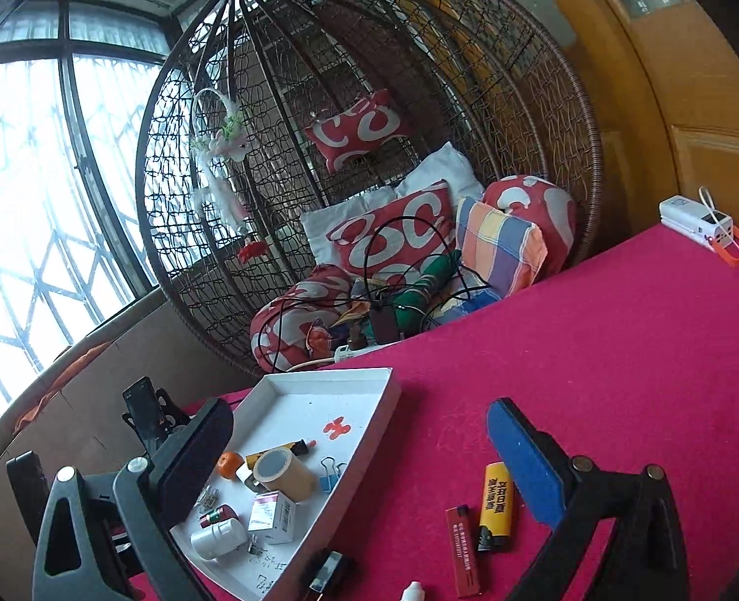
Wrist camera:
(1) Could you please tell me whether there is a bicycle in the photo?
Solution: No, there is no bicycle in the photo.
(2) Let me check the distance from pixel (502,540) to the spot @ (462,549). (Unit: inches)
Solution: 1.1 inches
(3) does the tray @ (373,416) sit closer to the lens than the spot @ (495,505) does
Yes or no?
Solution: no
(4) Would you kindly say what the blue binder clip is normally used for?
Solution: It is normally used for holding sheets of paper together.
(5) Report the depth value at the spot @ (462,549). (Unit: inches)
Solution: 6.0 inches
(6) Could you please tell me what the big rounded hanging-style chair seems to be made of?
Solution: Woven wicker or rattan
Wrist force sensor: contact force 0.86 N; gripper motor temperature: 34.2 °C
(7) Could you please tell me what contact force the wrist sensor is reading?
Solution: The wrist sensor is reading a contact force of 0.86 N.
